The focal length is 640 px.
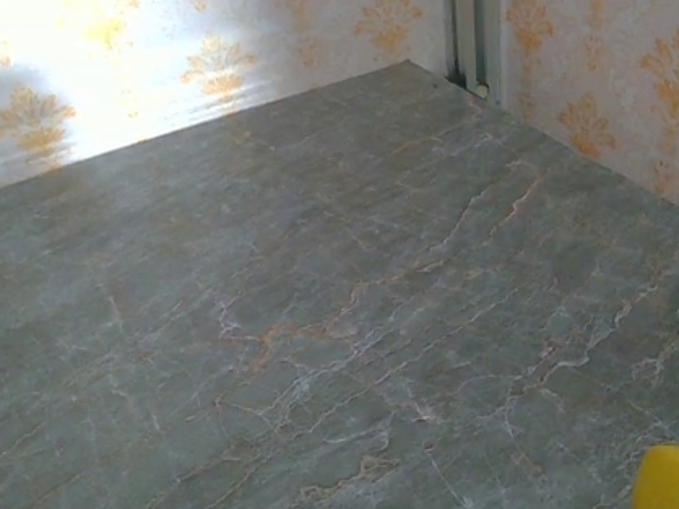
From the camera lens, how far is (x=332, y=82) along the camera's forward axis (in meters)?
0.524

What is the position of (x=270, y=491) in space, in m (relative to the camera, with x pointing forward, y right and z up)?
(0.219, -0.024, -0.081)

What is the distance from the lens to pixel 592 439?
0.218 m

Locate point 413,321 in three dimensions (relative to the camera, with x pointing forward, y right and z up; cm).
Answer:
(27.7, 3.2, -2.9)

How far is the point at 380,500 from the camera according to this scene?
21.0 centimetres

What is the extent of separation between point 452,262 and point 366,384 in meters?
0.084

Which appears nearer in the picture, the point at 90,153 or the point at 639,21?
the point at 639,21

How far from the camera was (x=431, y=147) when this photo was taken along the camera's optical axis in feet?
1.334

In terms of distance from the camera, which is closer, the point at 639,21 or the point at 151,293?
the point at 151,293

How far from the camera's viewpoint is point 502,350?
257mm

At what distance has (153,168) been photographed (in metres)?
0.444

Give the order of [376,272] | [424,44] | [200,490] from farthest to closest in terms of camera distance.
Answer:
[424,44] > [376,272] > [200,490]

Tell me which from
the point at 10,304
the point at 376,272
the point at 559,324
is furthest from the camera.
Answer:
the point at 10,304

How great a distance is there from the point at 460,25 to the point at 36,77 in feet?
1.086

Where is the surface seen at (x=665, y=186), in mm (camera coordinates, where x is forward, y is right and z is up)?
(406, 205, 43)

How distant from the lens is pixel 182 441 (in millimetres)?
241

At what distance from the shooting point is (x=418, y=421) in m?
0.234

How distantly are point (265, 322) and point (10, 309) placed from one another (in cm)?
14.6

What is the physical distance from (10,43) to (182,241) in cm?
20.6

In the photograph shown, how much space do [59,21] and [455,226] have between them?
1.018 feet

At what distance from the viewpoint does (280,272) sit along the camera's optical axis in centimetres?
32.1

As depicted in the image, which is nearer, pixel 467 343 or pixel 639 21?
pixel 467 343

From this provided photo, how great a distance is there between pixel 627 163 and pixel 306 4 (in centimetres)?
26.2
